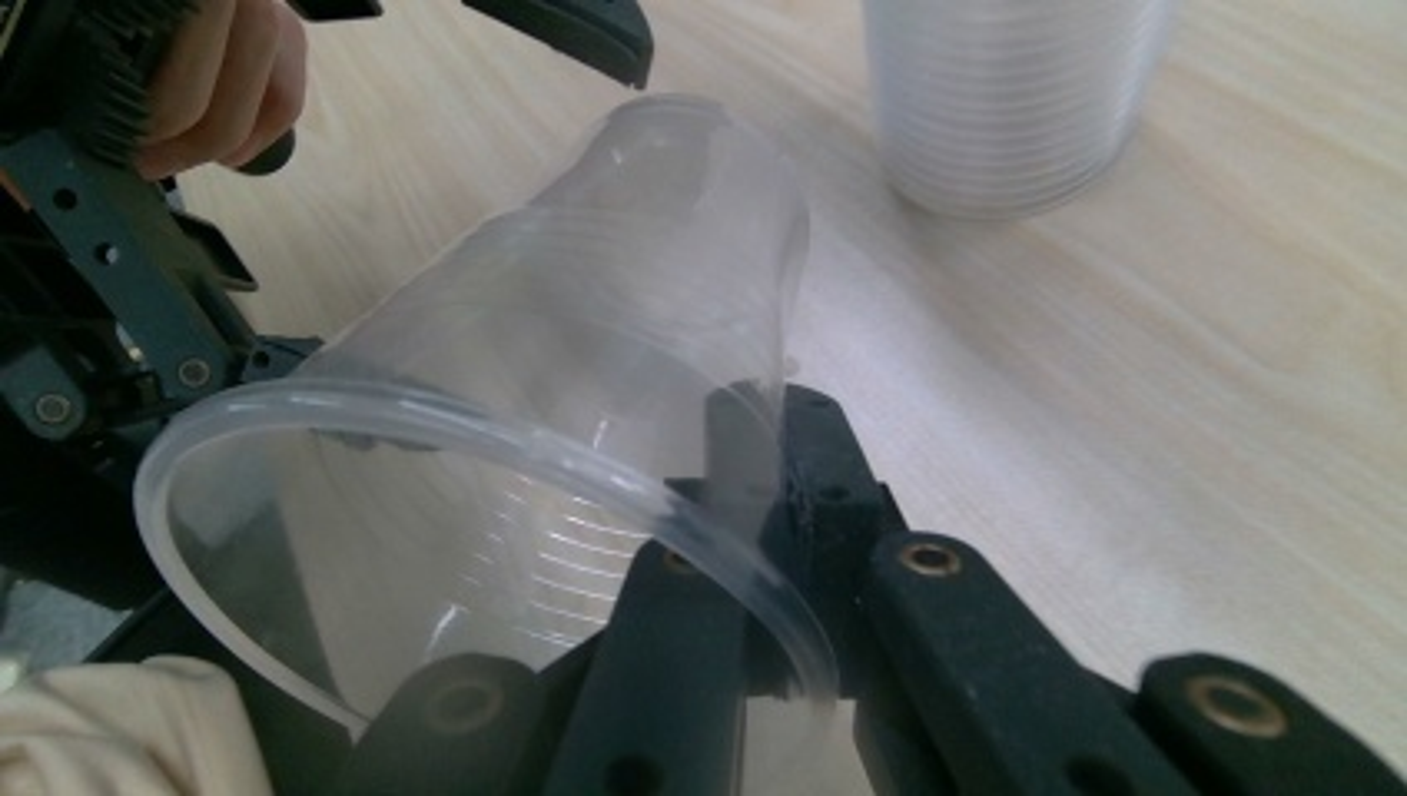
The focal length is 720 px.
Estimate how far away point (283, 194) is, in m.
0.30
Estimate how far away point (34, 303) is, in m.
0.12
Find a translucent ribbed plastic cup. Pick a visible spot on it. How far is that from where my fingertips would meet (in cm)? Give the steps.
Where the fingertips would meet: at (759, 439), depth ≈ 11.2 cm
Translucent ribbed plastic cup: at (1010, 77), depth ≈ 16.2 cm
Forward = object depth − fingertip depth = 16.2 − 11.2 = 5.0 cm
Right of the fingertips ≈ 6.1 cm
Down from the fingertips ≈ -7.9 cm
Distance = √(forward² + right² + down²) = √(5.0² + 6.1² + (-7.9)²) = 11.2 cm
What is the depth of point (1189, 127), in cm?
19.3
